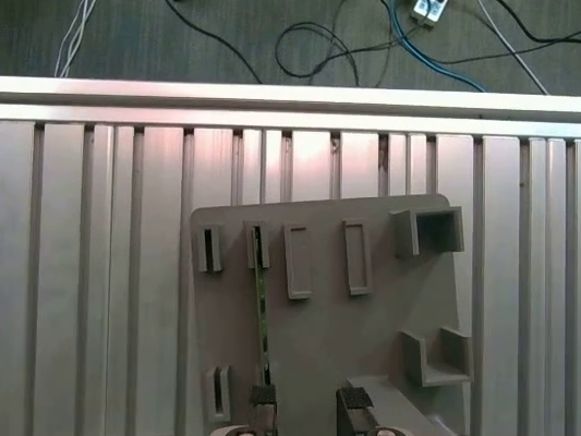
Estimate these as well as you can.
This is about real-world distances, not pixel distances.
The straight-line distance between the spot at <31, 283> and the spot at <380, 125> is 30.9 centimeters.
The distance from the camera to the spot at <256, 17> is 123.1 centimeters.
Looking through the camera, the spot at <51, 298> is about 33.2 centimeters away.
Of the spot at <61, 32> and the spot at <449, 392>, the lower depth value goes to the spot at <449, 392>.
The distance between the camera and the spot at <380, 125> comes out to 36.0 centimeters.
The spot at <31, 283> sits 33.4 centimeters from the camera.
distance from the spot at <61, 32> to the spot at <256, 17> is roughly 54.5 centimeters
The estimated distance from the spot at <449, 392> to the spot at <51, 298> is 32.4 centimeters.
